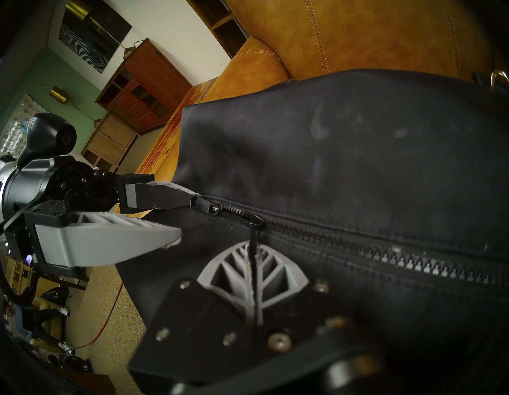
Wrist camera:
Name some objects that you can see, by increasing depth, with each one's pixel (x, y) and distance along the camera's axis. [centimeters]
brown wooden cabinet: [216, 15]; 124.0 cm
brown wooden cabinet: [145, 91]; 215.9 cm
light wood cabinet: [108, 144]; 309.3 cm

